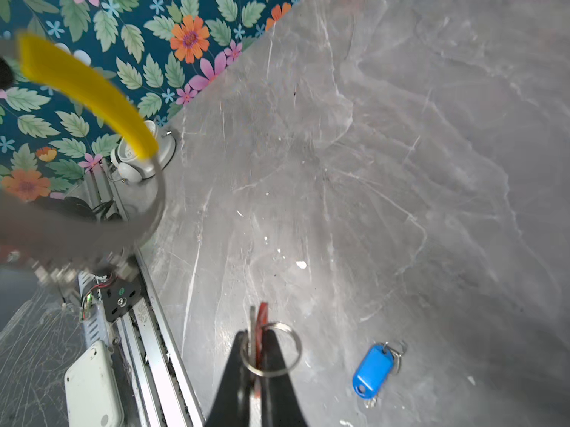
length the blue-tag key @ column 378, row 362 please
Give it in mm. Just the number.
51
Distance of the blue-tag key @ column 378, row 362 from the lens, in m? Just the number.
0.241
